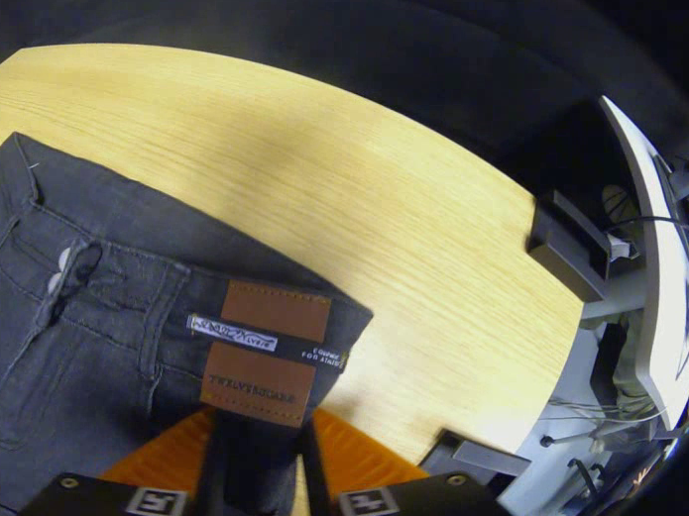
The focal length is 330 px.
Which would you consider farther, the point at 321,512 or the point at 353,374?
the point at 353,374

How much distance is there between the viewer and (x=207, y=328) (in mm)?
114

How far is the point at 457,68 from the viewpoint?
457 millimetres

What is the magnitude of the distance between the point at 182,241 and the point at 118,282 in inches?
1.65

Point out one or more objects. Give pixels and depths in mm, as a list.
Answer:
- jeans (17, 351): 98 mm

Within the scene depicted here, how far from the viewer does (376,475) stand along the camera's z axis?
0.250 feet

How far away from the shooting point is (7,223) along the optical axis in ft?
0.385

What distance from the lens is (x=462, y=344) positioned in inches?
6.39

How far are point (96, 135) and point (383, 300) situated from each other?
22.8 cm

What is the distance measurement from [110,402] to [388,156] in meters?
0.219

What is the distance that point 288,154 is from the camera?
17.8cm

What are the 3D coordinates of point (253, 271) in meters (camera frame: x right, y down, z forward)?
(-0.044, 0.008, 0.150)

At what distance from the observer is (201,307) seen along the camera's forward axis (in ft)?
0.403

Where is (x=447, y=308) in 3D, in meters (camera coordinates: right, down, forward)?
(0.057, 0.029, 0.167)

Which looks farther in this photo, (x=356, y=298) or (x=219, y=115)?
(x=219, y=115)

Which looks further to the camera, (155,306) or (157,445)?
(155,306)

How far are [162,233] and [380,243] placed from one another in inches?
4.53

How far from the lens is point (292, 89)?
200 millimetres
